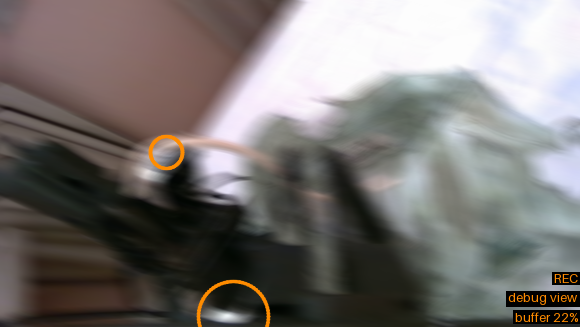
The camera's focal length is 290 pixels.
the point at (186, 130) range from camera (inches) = 69
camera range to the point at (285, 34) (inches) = 35
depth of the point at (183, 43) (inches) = 59
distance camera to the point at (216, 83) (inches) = 67
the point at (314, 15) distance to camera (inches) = 33
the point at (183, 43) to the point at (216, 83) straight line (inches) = 11
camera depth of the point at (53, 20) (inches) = 46
